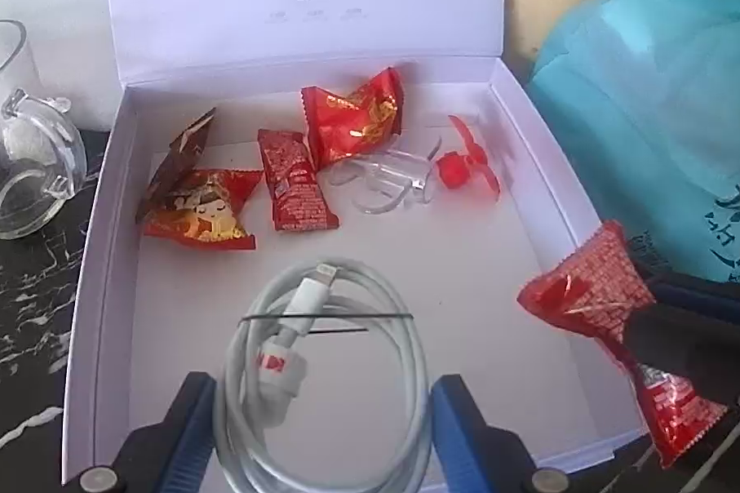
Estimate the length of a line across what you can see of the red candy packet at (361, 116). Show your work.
Actual size ≈ 5.3 cm
Edges: (308, 129), (401, 107)
Size in pixels = sqrt((401 - 308)^2 + (129 - 107)^2) = 96 px
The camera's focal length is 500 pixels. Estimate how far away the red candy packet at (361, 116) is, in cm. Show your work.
Depth = focal length * actual size / size in pixels = 500 * 5.3 / 96 = 27.6 cm
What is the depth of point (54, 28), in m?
0.248
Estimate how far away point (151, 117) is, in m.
0.276
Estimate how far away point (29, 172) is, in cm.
23.8
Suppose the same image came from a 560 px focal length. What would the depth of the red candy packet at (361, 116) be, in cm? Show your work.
Depth = focal length * actual size / size in pixels = 560 * 5.3 / 96 = 30.9 cm
